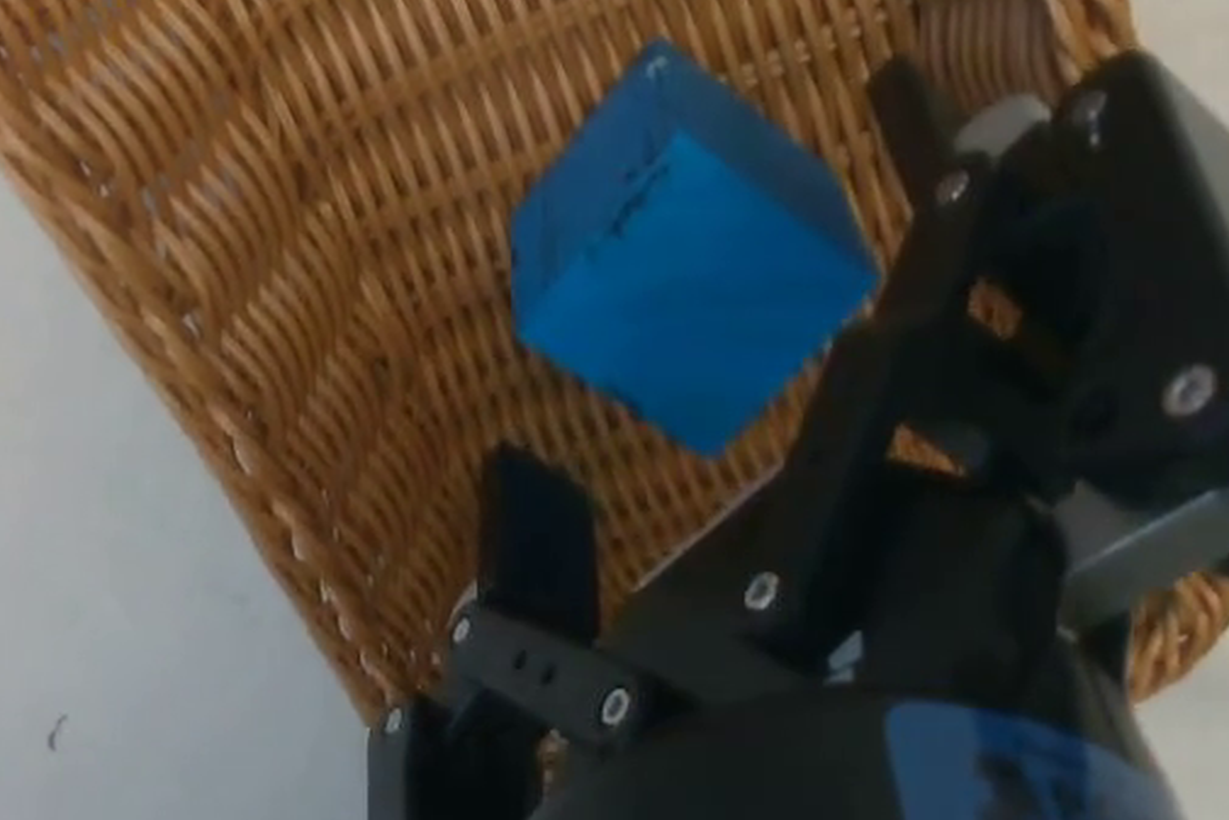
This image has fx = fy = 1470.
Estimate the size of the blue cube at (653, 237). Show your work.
Real size ≈ 6.7 cm
Edges: (557, 161), (807, 359)
Size in the image = √((807 - 557)² + (359 - 161)²) = 319 px
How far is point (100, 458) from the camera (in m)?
0.379
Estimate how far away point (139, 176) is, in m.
0.281
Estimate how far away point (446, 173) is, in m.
0.318
